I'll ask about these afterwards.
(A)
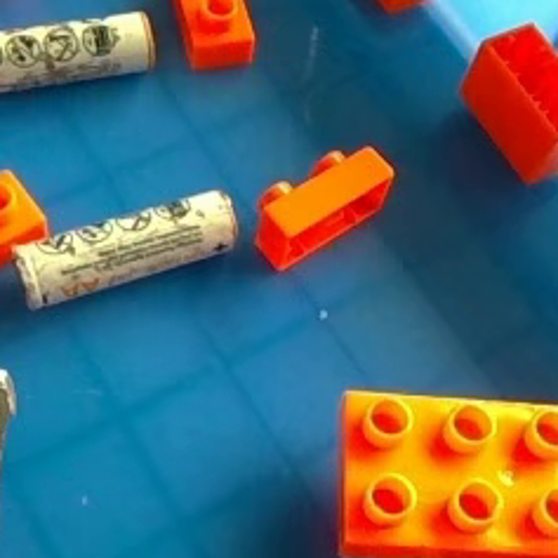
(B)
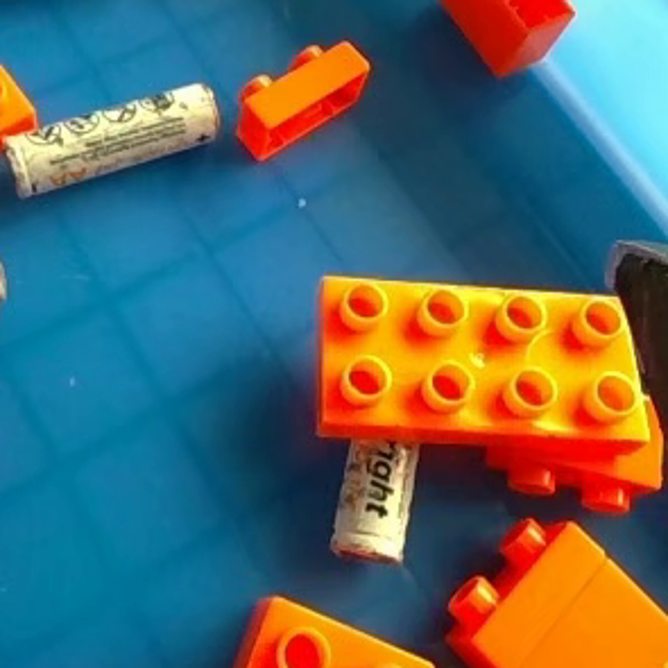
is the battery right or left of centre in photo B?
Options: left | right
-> left
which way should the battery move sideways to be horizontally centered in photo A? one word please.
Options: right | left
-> right
